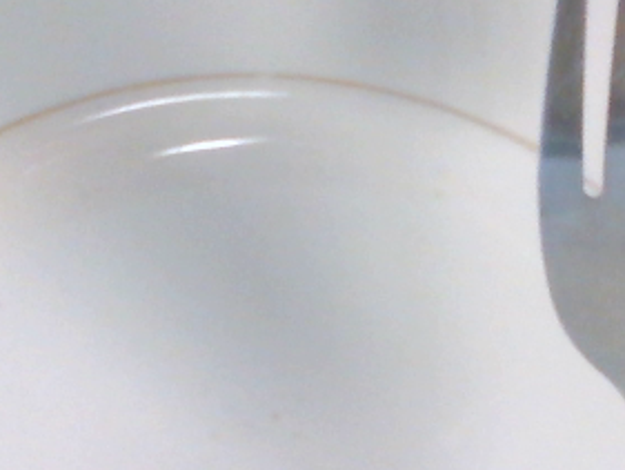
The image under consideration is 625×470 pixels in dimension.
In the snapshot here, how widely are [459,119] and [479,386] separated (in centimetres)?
4.2

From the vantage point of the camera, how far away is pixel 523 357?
0.687 feet

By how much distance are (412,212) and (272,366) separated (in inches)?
1.28

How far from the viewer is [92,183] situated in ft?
0.673

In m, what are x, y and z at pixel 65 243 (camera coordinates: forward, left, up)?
(0.203, 0.037, -0.001)

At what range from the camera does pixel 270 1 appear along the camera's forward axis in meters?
0.202

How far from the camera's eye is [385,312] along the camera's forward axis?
0.208 meters

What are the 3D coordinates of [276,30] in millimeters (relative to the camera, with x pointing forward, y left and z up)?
(204, 5, 31)

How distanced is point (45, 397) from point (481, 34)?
8.4cm

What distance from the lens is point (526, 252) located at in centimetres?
21.1

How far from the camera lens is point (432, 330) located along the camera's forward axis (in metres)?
0.209

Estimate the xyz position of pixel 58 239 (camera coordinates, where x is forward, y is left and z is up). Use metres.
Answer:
(0.203, 0.038, -0.001)

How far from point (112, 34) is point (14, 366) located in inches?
2.00

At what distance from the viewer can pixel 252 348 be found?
0.671 feet

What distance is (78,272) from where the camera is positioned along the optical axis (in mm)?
203

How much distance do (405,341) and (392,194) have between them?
0.076 ft

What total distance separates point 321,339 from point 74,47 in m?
0.057

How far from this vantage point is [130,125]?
206 millimetres
